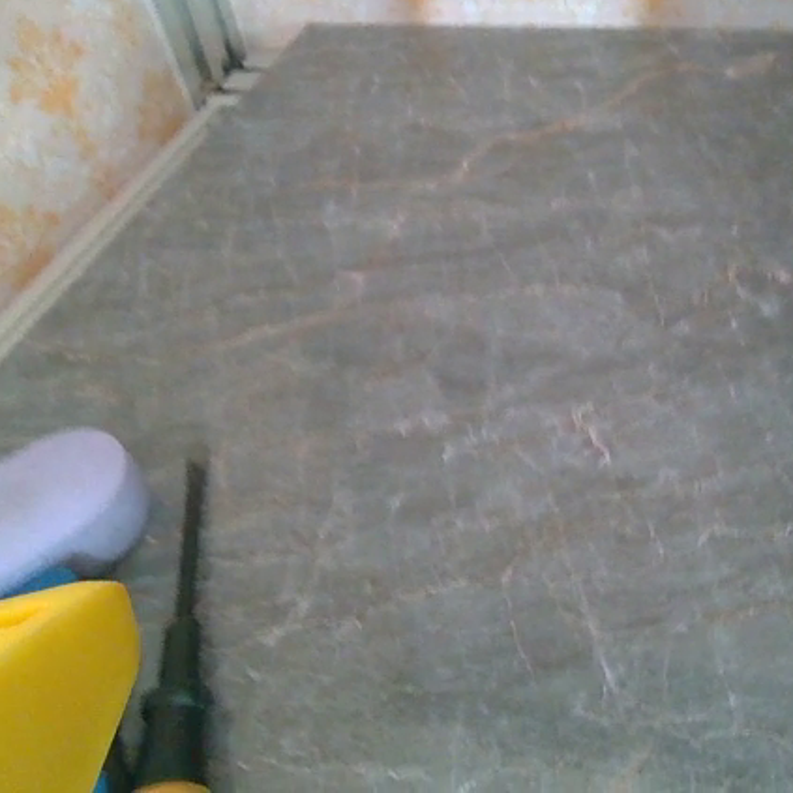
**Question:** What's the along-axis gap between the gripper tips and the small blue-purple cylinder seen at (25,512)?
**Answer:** 3.4 inches

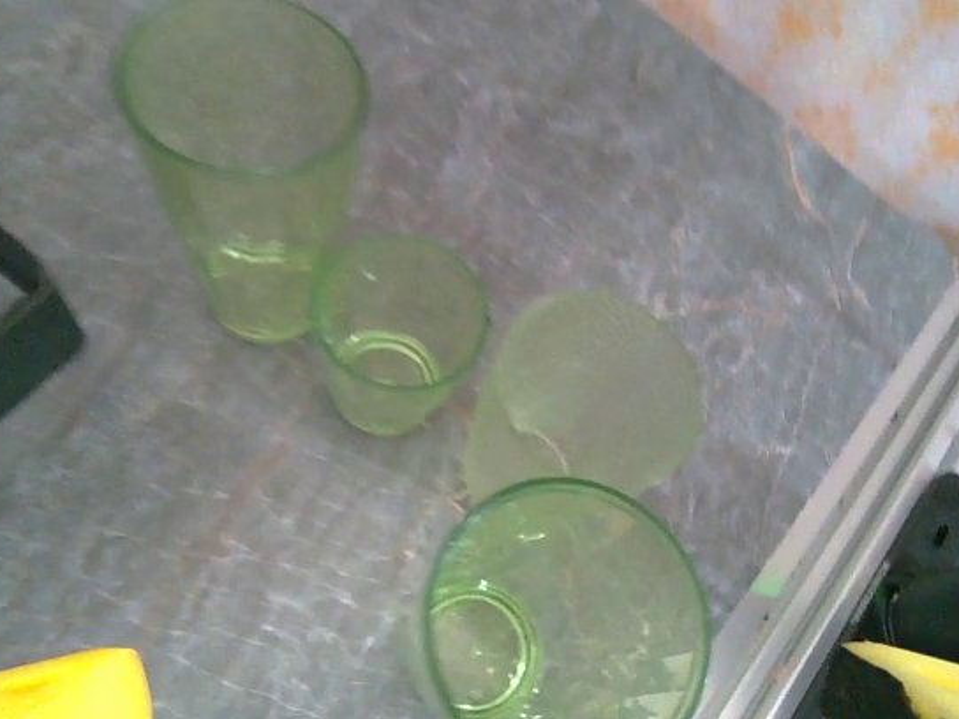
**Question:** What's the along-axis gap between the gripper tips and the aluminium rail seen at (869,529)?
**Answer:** 10.0 inches

